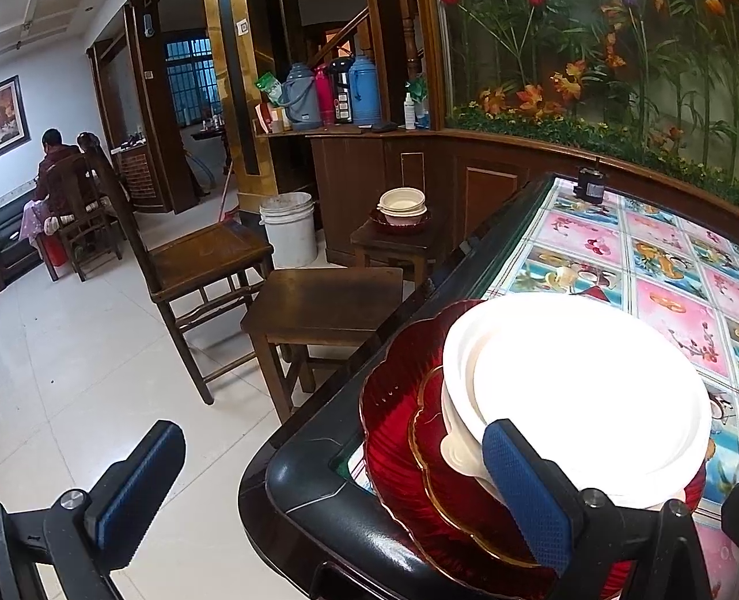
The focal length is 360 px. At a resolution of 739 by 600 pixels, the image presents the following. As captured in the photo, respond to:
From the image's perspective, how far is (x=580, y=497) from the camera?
0.066 metres

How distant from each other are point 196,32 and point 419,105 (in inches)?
169.26

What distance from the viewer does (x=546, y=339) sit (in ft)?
0.608

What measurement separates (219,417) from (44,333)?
5.524ft

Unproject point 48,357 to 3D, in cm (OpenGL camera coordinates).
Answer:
(-184.2, -30.9, -140.3)

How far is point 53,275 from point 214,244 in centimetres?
259.1

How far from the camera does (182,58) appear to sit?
3487mm

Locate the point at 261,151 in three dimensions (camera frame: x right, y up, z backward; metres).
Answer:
(-0.639, 0.920, -1.964)

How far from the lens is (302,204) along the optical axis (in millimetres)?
1841

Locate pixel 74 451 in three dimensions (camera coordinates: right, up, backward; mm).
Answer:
(-1141, -585, -931)

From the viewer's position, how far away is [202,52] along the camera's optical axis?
3.661 meters

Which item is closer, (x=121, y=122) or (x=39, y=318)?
(x=39, y=318)

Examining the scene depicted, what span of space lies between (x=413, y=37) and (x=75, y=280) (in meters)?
3.010

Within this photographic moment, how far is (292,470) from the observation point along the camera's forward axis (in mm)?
184

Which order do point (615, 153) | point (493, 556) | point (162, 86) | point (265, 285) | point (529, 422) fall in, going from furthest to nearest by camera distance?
point (162, 86) > point (615, 153) > point (265, 285) > point (529, 422) > point (493, 556)

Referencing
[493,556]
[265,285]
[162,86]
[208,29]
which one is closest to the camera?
[493,556]

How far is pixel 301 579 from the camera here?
0.469ft

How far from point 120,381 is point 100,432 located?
0.286 meters

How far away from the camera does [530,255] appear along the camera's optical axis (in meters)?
0.396

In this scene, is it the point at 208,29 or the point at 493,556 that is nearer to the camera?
the point at 493,556

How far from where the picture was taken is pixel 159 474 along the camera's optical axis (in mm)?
79

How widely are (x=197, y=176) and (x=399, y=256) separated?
3.555 meters

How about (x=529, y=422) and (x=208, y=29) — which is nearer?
(x=529, y=422)
